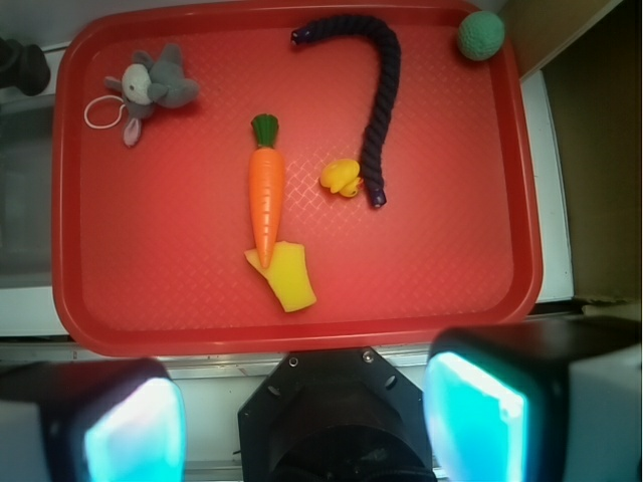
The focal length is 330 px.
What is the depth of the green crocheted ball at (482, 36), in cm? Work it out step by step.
Physical size ≈ 3.8 cm
Edges: (458, 36), (504, 36)
Size in the image = 504 − 458 = 46 px
Depth = focal length × physical size ÷ size in the image = 330 × 3.8 ÷ 46 = 27.3 cm
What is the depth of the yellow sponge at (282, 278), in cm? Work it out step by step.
Physical size ≈ 4.9 cm
Edges: (273, 248), (292, 312)
Size in the image = √((292 − 273)² + (312 − 248)²) = 67 px
Depth = focal length × physical size ÷ size in the image = 330 × 4.9 ÷ 67 = 24.1 cm
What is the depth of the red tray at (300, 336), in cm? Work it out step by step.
Physical size ≈ 40.0 cm
Edges: (53, 188), (530, 160)
Size in the image = √((530 − 53)² + (188 − 160)²) = 478 px
Depth = focal length × physical size ÷ size in the image = 330 × 40.0 ÷ 478 = 27.6 cm
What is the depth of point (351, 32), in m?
0.282
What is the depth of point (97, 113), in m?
0.281
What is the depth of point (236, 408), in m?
0.265
